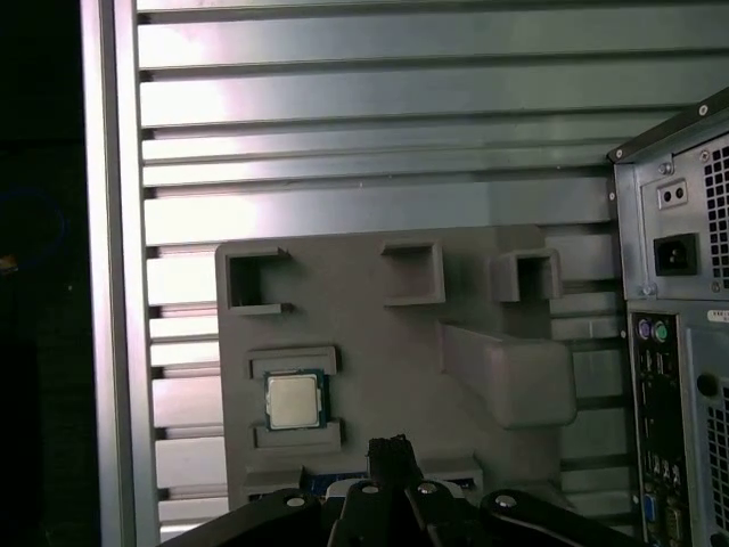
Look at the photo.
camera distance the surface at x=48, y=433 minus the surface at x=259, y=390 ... 83.1 cm
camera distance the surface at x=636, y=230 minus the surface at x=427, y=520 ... 20.0 cm
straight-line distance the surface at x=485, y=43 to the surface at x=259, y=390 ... 28.1 cm
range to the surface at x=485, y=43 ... 31.1 cm
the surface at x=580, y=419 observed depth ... 30.3 cm
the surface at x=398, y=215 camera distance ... 30.4 cm
